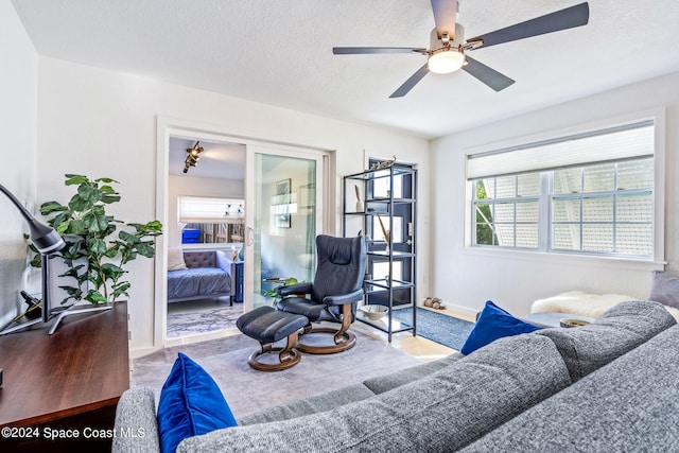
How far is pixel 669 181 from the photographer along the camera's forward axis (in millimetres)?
2805

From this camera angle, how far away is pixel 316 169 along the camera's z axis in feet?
13.3

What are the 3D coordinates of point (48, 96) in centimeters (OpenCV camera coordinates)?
(-230, -103, 258)

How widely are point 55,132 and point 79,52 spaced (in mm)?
647

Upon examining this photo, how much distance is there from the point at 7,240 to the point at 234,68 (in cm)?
193

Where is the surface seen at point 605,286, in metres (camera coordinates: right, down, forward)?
(2.55, 0.58, 3.14)

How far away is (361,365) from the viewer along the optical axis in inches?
106

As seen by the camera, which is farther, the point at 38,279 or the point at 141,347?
the point at 141,347

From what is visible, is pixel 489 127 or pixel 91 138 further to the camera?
pixel 489 127

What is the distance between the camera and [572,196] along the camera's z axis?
11.4 ft

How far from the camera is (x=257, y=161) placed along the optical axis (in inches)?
143

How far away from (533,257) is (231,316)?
12.1ft

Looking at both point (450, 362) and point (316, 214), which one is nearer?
point (450, 362)

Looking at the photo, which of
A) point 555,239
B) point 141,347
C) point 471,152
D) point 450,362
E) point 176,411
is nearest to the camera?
point 176,411

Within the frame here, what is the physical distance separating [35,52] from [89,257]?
161 centimetres

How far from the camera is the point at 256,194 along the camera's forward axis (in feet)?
12.0

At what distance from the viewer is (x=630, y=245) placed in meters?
3.11

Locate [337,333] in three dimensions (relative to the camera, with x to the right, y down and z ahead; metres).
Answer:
(-0.02, 1.02, 3.12)

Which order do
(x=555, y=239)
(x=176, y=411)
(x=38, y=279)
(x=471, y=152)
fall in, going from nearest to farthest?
(x=176, y=411)
(x=38, y=279)
(x=555, y=239)
(x=471, y=152)

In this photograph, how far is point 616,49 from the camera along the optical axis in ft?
7.79

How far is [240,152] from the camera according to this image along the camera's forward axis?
4977 millimetres

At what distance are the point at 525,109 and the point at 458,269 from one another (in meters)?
2.13

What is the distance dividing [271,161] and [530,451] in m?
3.59
